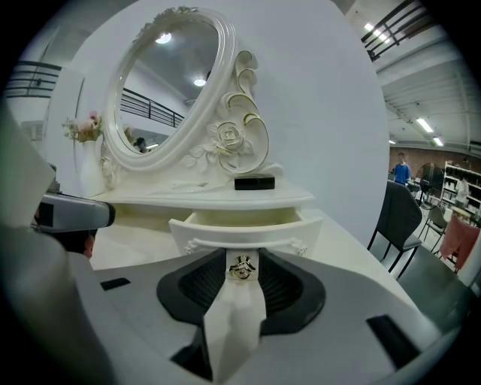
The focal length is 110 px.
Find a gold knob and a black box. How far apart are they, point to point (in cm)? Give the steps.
Gold knob: at (241, 267), depth ≈ 10.7 cm
Black box: at (253, 182), depth ≈ 17.1 cm
Offset in the image plane ≈ 9.5 cm
Depth offset = 17.1 - 10.7 = 6.4 cm
Total distance = √(offset in the image plane² + depth offset²) = √(9.5² + 6.4²) = 11.5 cm
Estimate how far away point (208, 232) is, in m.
0.106
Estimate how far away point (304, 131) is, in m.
0.237
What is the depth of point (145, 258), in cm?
14.0
